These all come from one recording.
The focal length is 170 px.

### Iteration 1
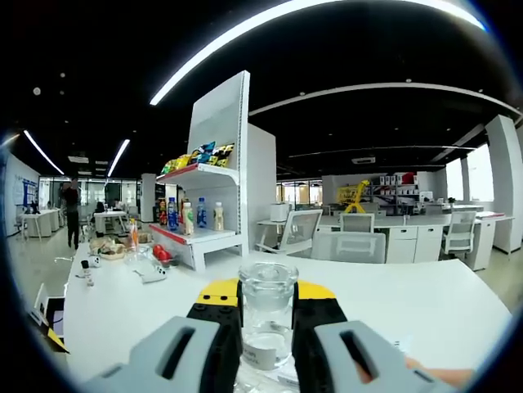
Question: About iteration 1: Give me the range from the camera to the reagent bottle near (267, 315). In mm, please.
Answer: 95


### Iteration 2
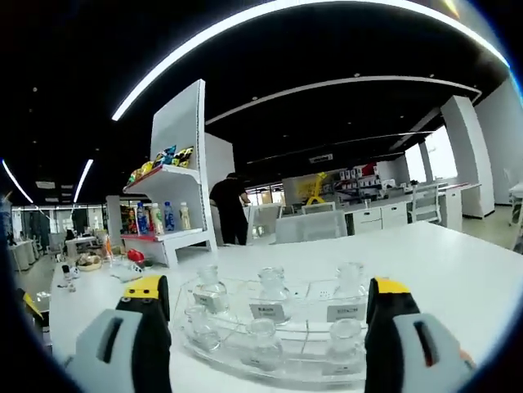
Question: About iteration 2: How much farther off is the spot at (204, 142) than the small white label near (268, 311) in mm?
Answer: 927

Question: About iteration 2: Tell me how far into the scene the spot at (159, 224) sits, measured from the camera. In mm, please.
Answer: 821

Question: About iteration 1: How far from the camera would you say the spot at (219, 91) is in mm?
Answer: 1213

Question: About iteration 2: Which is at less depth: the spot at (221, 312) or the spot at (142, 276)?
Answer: spot at (221, 312)

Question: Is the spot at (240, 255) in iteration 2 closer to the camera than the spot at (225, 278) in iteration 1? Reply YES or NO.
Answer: NO

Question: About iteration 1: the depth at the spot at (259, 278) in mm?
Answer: 93

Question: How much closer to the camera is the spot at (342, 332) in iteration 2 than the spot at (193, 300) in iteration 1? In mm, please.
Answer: 356

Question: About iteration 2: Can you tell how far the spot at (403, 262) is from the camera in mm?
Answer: 388

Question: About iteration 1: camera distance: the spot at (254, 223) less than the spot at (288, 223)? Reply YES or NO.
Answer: NO

